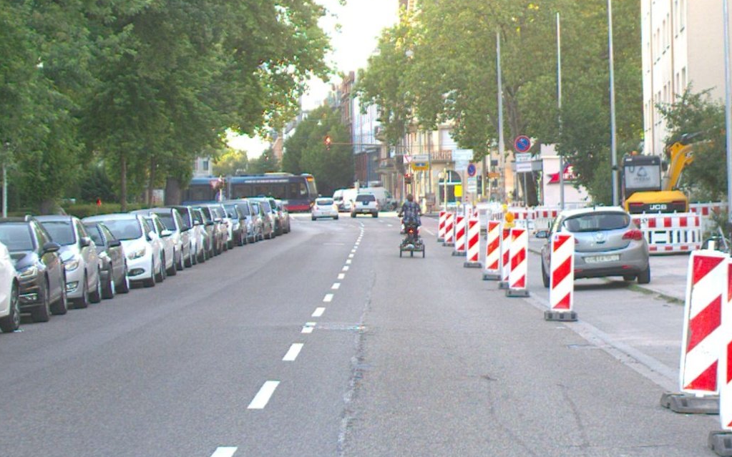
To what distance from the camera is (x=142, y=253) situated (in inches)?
1758

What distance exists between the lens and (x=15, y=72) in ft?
155

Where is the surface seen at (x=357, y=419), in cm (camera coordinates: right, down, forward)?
(-6, 136, 1759)

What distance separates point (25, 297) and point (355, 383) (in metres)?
9.31

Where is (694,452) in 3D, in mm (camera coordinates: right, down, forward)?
(2060, 1396, 15336)

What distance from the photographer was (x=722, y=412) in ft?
59.2

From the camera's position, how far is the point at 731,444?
15.3 metres

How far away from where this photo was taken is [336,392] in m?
20.5

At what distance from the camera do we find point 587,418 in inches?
709

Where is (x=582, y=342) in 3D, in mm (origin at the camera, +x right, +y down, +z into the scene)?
(2474, 1293, 27970)

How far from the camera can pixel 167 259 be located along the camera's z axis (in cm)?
4782

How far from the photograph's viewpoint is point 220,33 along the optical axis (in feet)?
248

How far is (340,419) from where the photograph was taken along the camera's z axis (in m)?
17.6
